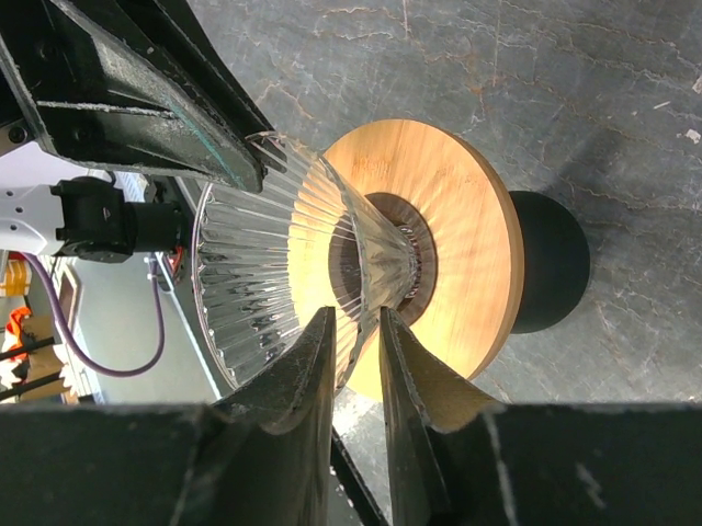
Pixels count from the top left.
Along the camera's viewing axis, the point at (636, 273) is 258mm out.
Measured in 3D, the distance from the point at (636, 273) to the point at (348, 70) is 277mm.
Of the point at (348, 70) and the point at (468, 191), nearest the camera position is the point at (468, 191).
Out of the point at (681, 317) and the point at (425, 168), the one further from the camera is the point at (681, 317).
